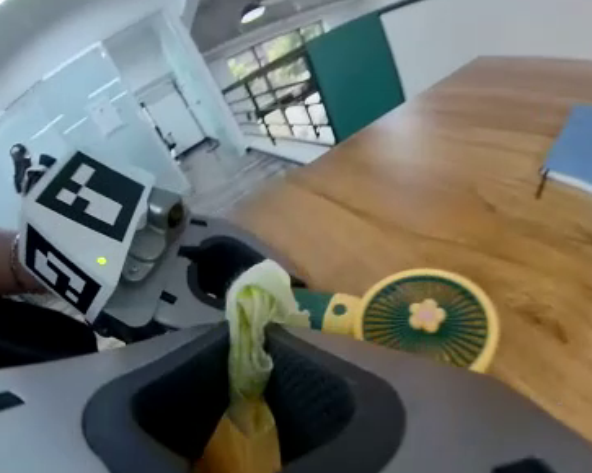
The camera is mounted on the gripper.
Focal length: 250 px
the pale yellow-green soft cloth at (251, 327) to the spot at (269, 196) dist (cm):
29
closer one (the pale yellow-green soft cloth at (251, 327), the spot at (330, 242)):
pale yellow-green soft cloth at (251, 327)
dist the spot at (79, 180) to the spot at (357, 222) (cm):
25
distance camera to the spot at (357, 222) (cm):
27
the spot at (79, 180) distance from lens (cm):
10
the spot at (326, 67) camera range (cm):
123
